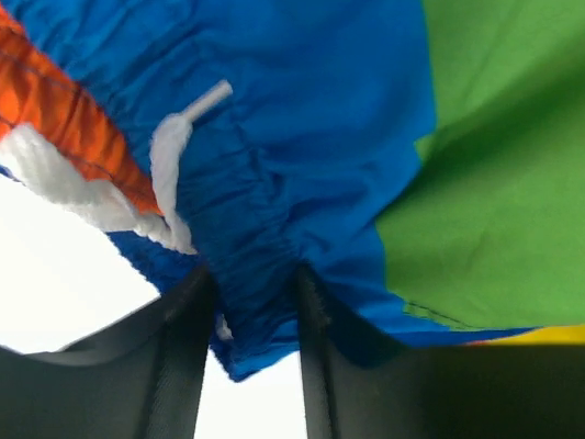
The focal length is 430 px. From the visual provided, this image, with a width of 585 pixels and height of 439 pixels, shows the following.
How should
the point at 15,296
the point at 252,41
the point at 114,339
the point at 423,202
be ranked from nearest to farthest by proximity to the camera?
1. the point at 114,339
2. the point at 252,41
3. the point at 423,202
4. the point at 15,296

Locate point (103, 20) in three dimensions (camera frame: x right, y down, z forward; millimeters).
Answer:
(-40, -43, 89)

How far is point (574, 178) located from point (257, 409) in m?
0.171

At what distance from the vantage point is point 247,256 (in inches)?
4.79

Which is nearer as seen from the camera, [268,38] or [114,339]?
[114,339]

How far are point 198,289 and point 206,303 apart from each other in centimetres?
1.1

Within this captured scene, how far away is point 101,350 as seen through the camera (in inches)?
2.72

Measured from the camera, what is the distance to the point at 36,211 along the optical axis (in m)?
0.138

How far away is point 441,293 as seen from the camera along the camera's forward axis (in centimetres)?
14.1

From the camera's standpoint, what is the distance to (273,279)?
0.130 metres

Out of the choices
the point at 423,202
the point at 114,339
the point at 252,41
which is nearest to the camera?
the point at 114,339

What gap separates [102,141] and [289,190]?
0.165 ft

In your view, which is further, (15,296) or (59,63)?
(15,296)

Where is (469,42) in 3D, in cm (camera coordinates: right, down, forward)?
(4.3, -4.3, 10.6)

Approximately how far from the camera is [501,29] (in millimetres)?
104

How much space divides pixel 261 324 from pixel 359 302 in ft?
0.106

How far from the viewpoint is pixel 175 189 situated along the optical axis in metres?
0.109

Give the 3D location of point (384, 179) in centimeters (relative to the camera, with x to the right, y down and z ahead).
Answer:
(2.6, -1.1, 12.3)

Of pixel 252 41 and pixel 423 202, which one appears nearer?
pixel 252 41

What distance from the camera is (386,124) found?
116 mm

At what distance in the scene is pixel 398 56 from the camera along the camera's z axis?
10.8 cm

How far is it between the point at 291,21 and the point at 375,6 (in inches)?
0.80

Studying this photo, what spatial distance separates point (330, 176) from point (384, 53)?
0.034m
